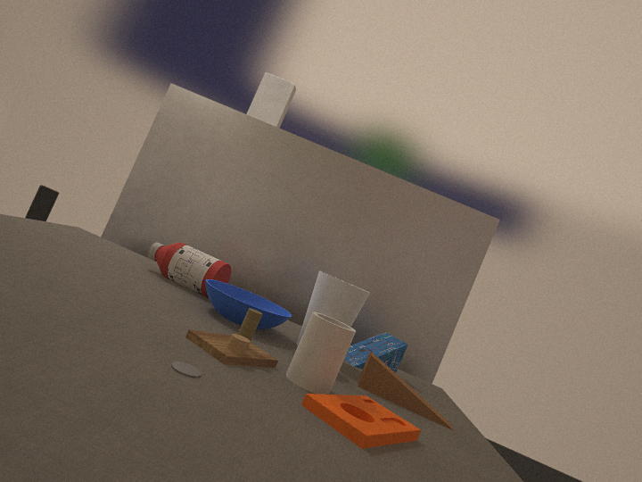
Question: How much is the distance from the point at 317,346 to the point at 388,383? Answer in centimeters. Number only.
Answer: 15.5

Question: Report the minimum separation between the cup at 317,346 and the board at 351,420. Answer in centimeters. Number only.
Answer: 2.0

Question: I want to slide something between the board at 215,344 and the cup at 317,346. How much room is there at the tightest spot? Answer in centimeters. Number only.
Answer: 1.4

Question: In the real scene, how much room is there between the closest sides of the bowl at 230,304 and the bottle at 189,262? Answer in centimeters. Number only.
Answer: 1.2

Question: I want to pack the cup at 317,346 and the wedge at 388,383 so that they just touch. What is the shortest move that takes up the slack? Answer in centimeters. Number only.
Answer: 8.5

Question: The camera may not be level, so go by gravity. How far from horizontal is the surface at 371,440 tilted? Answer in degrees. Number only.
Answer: 89

